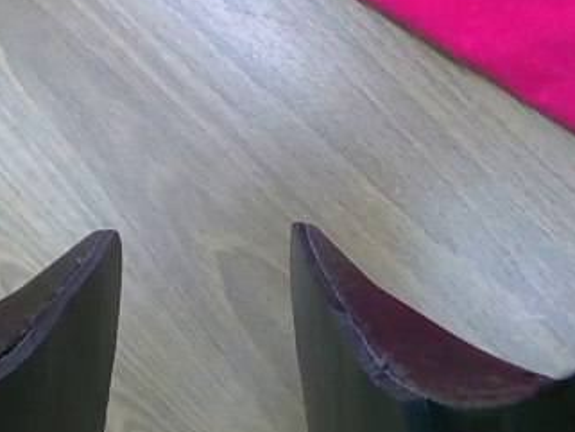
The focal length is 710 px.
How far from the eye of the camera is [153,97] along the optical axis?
0.262 metres

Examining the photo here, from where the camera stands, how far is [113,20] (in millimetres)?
265

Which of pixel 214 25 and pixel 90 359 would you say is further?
pixel 214 25

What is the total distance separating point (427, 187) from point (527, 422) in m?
0.214

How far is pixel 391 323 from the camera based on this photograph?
3.75 inches

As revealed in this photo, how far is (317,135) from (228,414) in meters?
0.104

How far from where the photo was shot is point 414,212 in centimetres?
24.9

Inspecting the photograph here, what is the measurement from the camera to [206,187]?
0.850 ft

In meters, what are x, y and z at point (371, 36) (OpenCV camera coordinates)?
(0.030, -0.064, 0.251)

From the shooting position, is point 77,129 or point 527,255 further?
point 77,129

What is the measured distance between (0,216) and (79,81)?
0.061m

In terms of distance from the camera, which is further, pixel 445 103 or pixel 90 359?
pixel 445 103

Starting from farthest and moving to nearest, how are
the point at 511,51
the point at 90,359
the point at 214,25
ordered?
the point at 214,25, the point at 511,51, the point at 90,359

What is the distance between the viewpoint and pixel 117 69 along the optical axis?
264mm

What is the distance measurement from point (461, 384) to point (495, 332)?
181mm

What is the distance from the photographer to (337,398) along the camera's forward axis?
8.3 cm

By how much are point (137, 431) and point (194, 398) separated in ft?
0.082

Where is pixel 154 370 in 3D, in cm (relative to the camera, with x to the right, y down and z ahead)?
(-4.9, 5.6, 26.1)

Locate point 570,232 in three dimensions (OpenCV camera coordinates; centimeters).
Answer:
(9.2, 0.5, 24.2)

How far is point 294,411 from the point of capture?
0.254 meters

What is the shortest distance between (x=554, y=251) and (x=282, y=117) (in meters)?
0.102

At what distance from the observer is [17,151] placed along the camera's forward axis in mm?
270

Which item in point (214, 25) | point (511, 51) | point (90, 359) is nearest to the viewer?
point (90, 359)
